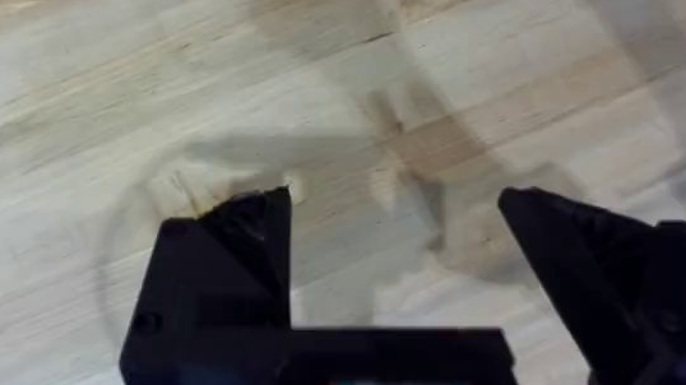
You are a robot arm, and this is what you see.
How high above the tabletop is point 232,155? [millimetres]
0
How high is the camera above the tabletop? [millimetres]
415
